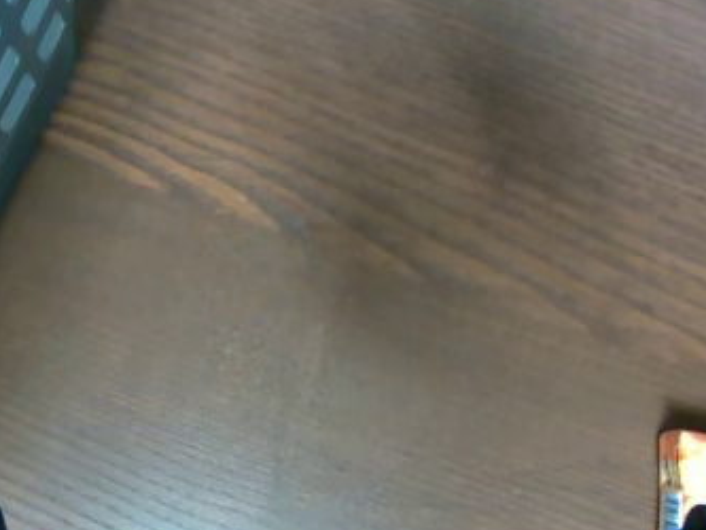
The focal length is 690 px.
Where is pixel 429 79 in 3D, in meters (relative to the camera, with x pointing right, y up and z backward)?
(0.040, 0.097, -0.367)

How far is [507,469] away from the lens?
12.79 inches

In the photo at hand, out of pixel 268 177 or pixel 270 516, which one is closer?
pixel 270 516

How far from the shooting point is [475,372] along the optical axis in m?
0.334

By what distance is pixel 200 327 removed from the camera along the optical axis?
33.3 centimetres

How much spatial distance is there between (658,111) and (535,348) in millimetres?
145

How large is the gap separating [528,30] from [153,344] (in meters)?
0.256

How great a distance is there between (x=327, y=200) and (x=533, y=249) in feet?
0.349

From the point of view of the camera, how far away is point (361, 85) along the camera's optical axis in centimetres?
36.5

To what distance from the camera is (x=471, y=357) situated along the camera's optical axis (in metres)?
0.336

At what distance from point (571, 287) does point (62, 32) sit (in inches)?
10.62

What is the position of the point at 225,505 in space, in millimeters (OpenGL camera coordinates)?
(-59, -112, -315)

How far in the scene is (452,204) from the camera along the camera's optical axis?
13.88 inches

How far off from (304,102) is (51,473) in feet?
0.722

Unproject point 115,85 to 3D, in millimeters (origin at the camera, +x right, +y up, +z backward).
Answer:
(-123, 92, -358)

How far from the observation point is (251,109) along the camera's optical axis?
14.13 inches

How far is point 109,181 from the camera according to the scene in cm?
34.7

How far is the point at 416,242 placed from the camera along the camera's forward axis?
0.347 metres

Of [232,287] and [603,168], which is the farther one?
[603,168]

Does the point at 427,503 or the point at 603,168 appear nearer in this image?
the point at 427,503

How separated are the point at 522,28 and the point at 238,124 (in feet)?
0.526
